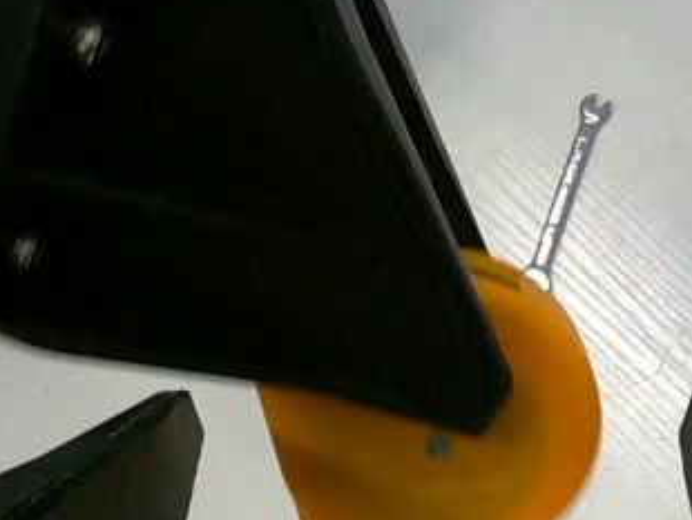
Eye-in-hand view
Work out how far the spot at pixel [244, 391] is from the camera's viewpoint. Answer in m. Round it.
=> Approx. 0.40 m
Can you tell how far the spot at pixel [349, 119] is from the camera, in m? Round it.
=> Approx. 0.11 m
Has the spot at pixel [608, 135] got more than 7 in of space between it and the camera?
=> Yes
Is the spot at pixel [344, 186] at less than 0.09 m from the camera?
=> No
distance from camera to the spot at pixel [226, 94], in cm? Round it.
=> Approx. 11 cm
